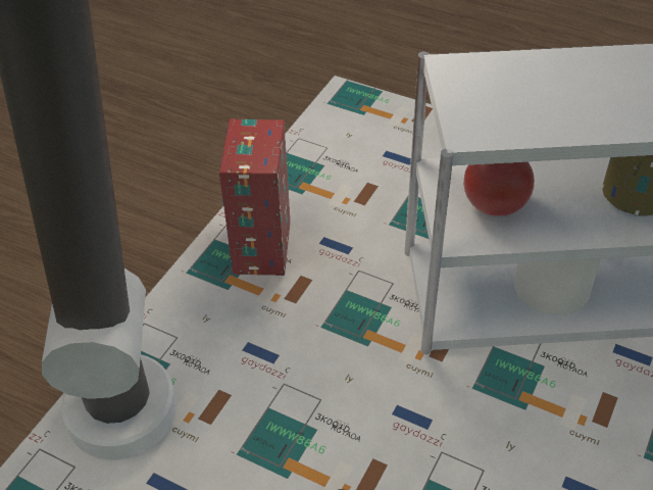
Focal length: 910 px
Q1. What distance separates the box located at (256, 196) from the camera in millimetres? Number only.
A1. 1040

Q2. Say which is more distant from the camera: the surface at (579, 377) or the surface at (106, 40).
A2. surface at (106, 40)

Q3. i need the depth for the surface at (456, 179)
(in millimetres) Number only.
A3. 1022

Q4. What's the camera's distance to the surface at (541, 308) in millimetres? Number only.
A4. 1066

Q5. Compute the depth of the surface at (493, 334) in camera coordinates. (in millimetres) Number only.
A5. 1050

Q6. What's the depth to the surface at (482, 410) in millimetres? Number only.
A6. 998

